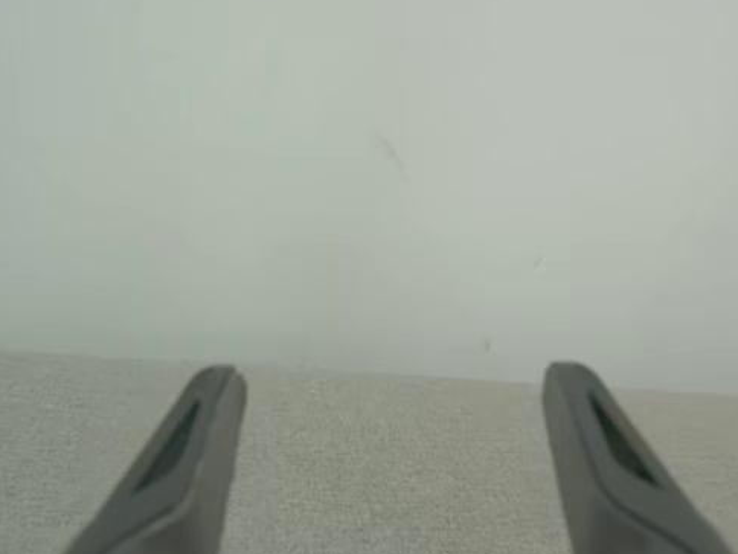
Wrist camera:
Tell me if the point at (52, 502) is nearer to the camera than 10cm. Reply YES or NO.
NO
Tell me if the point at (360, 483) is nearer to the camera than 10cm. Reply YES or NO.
NO
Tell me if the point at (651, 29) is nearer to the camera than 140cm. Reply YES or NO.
YES
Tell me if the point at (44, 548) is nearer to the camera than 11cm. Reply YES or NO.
NO
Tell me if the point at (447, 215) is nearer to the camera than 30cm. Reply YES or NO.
NO
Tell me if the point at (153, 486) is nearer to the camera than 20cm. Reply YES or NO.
YES
